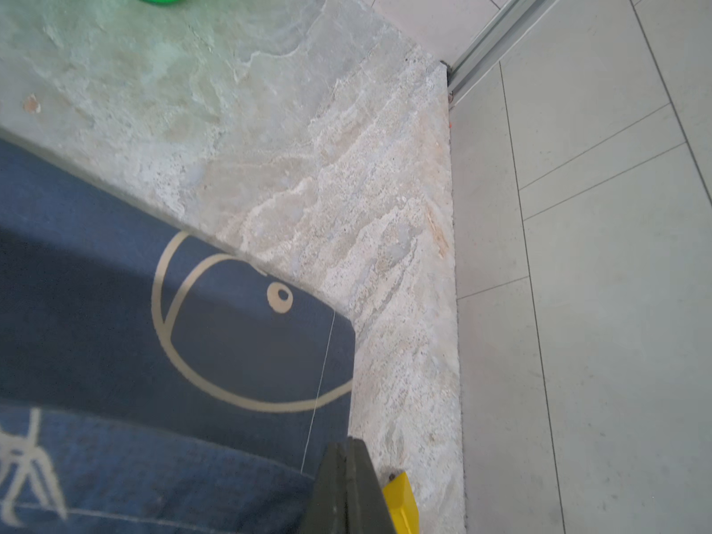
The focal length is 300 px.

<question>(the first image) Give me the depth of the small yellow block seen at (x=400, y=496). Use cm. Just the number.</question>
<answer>19.6</answer>
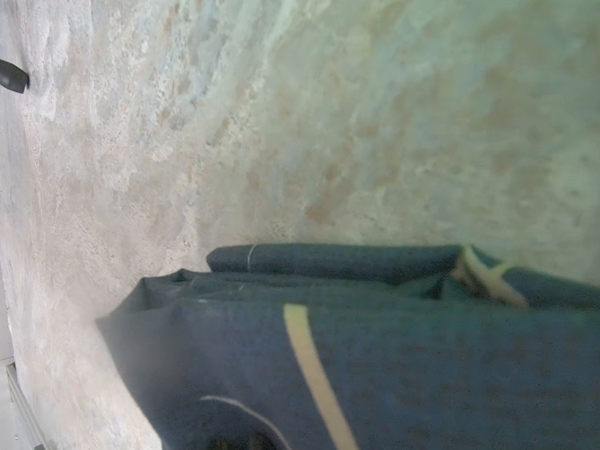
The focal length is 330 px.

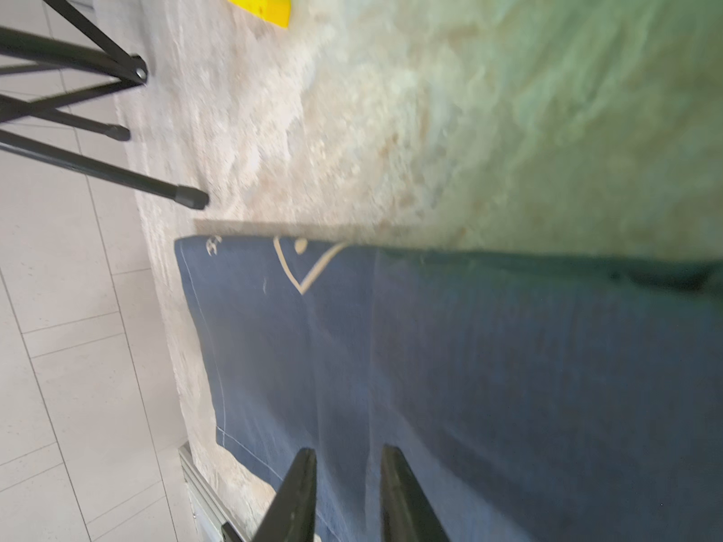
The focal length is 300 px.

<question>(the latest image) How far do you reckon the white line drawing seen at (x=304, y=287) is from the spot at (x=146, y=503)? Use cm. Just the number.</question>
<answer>68.9</answer>
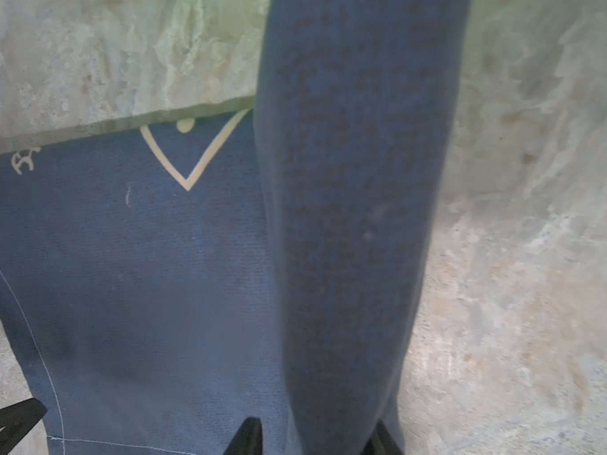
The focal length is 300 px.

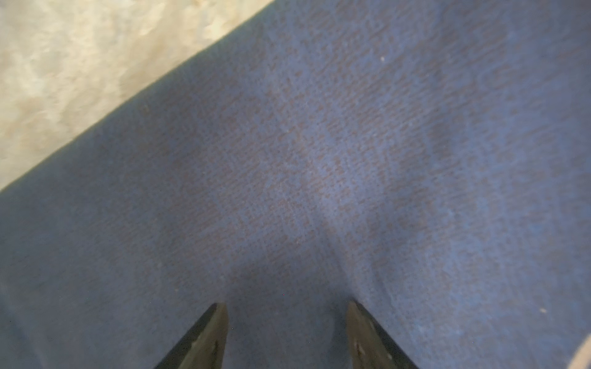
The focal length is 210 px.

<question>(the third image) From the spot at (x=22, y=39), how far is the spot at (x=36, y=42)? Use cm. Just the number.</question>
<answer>0.8</answer>
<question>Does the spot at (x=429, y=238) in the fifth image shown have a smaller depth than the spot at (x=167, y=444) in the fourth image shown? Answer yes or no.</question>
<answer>Yes.</answer>
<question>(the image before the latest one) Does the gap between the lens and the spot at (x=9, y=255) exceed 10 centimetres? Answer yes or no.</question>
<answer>Yes.</answer>
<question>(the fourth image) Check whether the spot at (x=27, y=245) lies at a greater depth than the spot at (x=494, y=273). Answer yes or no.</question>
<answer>Yes.</answer>
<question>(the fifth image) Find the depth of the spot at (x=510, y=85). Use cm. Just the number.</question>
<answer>7.5</answer>
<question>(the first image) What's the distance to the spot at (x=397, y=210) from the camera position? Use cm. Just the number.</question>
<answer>29.9</answer>
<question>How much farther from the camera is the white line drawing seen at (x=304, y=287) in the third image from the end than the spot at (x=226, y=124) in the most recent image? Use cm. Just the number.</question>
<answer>9.6</answer>
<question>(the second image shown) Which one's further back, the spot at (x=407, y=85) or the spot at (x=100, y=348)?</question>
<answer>spot at (x=100, y=348)</answer>
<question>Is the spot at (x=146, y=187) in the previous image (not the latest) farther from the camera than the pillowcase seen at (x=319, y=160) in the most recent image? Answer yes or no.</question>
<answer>Yes.</answer>
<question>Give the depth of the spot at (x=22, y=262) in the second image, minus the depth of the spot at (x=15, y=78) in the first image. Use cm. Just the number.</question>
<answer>18.6</answer>
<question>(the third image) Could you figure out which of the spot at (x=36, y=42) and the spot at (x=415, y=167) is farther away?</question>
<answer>spot at (x=36, y=42)</answer>
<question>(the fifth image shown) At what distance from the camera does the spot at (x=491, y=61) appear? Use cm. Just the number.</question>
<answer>7.5</answer>
